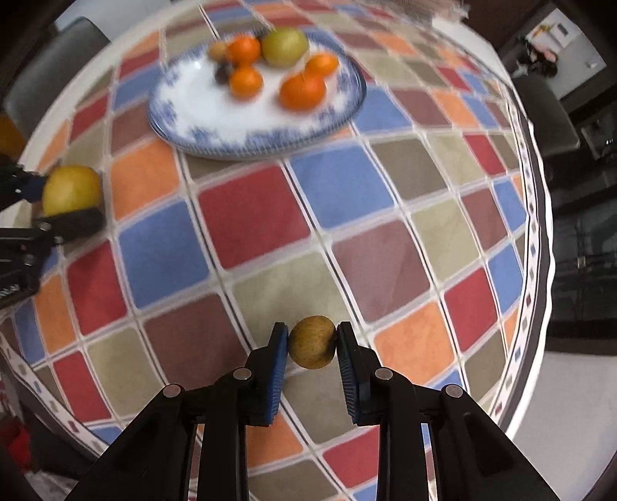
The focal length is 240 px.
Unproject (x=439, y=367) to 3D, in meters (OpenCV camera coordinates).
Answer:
(0.117, 0.093, 0.181)

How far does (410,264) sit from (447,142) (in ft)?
0.54

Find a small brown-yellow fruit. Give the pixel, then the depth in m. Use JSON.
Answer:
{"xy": [312, 342], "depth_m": 0.106}

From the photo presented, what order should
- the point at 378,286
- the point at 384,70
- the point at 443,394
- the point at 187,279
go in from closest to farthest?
1. the point at 443,394
2. the point at 187,279
3. the point at 378,286
4. the point at 384,70

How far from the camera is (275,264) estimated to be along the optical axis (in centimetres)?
16.8

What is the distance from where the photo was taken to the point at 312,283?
0.560ft

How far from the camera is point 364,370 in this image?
3.00 inches

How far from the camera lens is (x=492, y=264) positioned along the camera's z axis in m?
0.21

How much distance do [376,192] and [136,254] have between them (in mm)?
204

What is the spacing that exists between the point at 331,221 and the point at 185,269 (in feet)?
0.38

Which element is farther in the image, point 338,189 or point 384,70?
point 384,70

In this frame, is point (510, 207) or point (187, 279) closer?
point (187, 279)

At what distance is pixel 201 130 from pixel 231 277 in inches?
5.01

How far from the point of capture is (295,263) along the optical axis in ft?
0.56

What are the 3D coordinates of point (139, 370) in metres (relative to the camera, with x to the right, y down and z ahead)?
(-0.138, 0.084, 0.138)

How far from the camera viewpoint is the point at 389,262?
0.18m

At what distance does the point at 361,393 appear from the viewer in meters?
0.07

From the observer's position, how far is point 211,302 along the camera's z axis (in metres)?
0.16
